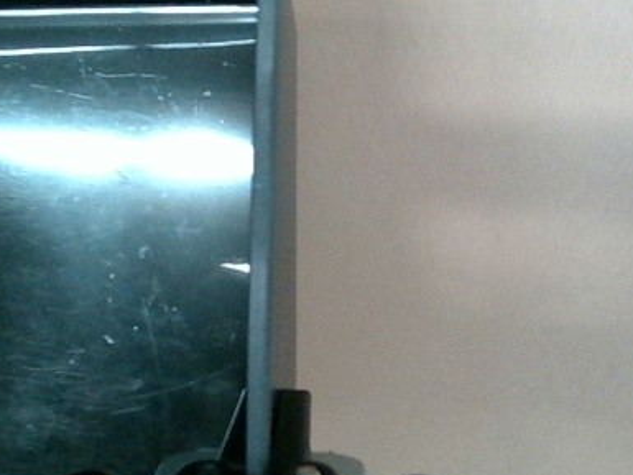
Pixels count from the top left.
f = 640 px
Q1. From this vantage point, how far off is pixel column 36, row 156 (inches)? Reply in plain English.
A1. It's about 8.9 in away.

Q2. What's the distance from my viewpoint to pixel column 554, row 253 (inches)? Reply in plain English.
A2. Roughly 9.6 in.

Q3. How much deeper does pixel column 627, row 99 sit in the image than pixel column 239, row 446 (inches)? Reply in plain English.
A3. The gap is 3.6 in.

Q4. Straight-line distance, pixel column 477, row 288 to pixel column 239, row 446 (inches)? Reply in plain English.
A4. Best guess: 5.6 in.

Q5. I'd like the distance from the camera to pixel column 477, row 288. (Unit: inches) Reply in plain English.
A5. The camera is 9.8 in from pixel column 477, row 288.

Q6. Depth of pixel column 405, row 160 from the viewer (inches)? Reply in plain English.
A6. Maybe 9.2 in.

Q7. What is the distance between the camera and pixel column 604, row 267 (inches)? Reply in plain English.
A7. It's about 9.7 in away.

